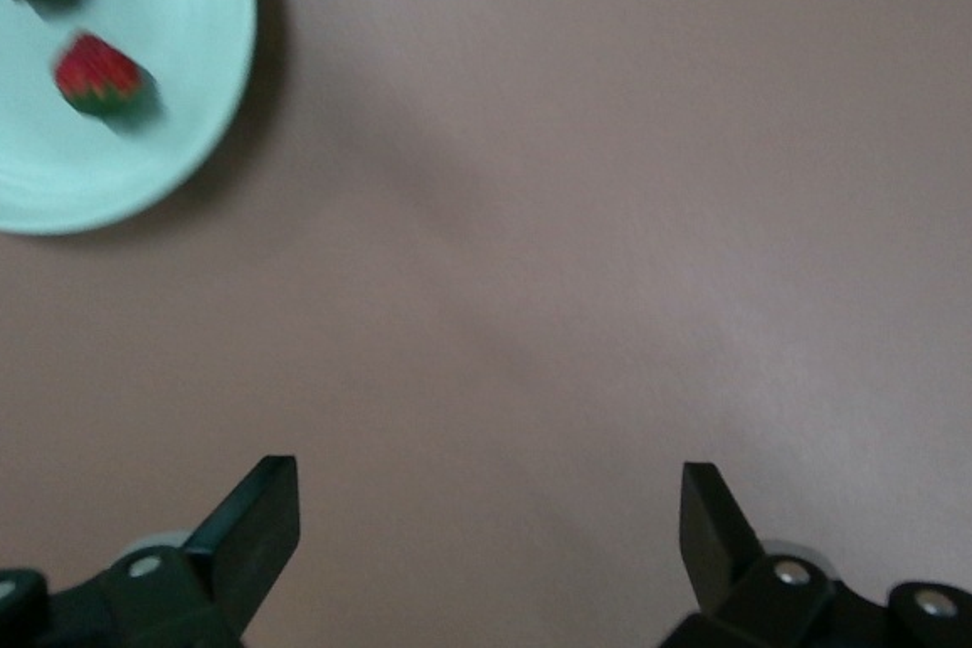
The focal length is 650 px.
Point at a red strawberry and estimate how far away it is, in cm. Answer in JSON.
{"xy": [98, 79], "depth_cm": 27.1}
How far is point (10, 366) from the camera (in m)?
0.316
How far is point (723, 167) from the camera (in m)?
0.314
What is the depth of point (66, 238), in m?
0.308
